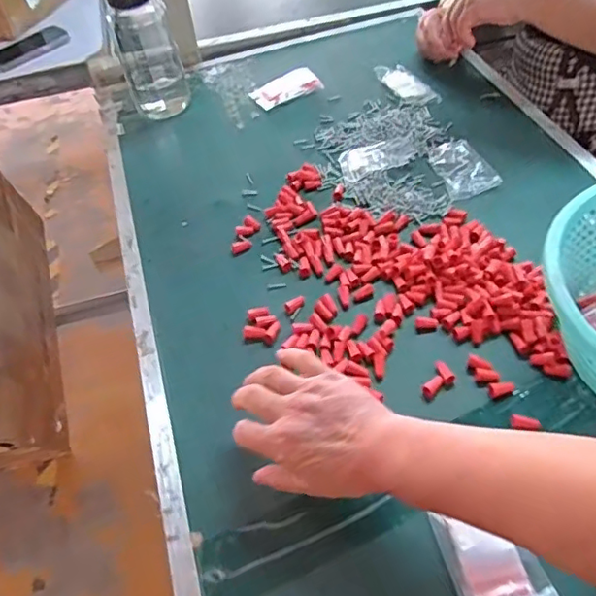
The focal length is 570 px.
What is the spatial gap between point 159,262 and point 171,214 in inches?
3.42

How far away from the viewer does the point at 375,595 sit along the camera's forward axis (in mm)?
437

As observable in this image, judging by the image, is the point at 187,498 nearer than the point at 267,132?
Yes

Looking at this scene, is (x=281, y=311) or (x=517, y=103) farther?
(x=517, y=103)

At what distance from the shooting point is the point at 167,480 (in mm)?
512

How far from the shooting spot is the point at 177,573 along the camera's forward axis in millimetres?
458

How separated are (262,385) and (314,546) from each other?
13.4 centimetres

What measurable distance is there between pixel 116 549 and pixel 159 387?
2.715 feet

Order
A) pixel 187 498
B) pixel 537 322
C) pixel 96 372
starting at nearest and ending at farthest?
pixel 187 498 → pixel 537 322 → pixel 96 372

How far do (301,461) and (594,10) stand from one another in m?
0.66

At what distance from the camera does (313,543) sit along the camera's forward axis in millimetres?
461

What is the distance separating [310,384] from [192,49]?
0.77 metres

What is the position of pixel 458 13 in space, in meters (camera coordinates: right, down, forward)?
(0.226, -0.402, 0.808)

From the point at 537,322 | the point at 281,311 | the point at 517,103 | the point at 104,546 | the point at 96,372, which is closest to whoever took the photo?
the point at 537,322

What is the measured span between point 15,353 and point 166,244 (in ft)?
1.92

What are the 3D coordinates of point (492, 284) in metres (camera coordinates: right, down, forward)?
(0.204, -0.014, 0.599)

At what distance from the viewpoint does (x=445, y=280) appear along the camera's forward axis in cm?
61.5

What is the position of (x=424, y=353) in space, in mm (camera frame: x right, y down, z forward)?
(127, 56, 574)

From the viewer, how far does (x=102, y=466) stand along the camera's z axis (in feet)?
4.38

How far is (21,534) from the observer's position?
125.3 cm

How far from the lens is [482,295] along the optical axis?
0.59 m

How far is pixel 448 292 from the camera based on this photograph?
608 mm

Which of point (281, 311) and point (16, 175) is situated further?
point (16, 175)
